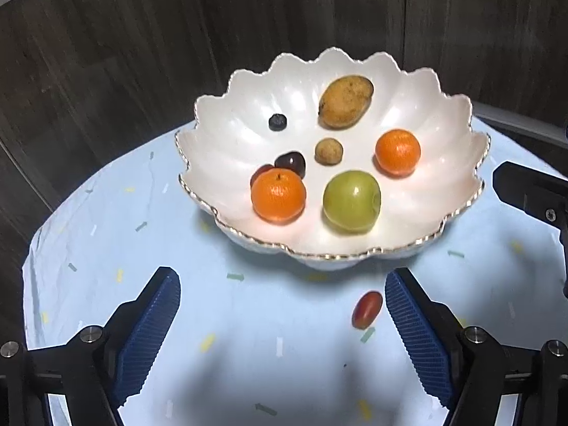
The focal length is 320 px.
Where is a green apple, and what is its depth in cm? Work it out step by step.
Position in the image: (352, 198)
Opposite edges: (351, 170), (351, 232)
Size in pixels = 232 − 170 = 62 px
Actual size ≈ 4.8 cm
Distance = focal length × actual size ÷ size in pixels = 320 × 4.8 ÷ 62 = 24.8 cm
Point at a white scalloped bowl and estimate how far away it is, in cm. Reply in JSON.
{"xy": [229, 140], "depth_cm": 33.5}
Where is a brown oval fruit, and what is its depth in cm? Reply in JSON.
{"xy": [346, 98], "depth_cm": 33.3}
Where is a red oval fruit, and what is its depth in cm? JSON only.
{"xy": [369, 305], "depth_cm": 20.8}
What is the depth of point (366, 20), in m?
0.438
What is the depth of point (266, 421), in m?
0.169
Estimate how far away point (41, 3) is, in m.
0.264
